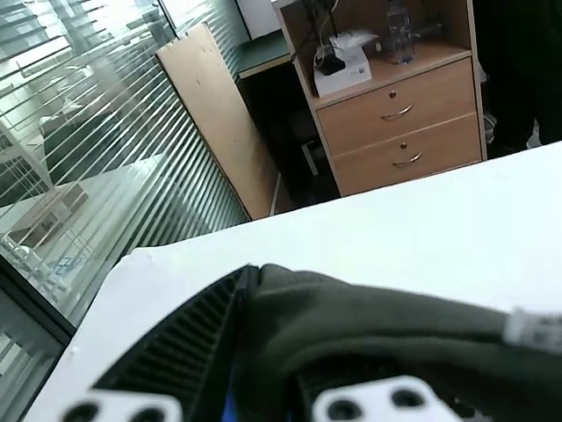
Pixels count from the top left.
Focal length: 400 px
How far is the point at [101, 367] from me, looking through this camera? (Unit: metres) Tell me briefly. The point at [101, 367] lies at roughly 0.55m from the camera.
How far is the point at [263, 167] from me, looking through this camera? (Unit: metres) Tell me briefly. The point at [263, 167] lies at roughly 1.67m from the camera.
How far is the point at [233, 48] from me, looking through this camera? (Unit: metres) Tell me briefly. The point at [233, 48] lies at roughly 1.82m from the camera.
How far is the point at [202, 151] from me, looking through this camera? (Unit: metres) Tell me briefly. The point at [202, 151] lies at roughly 1.28m from the camera.
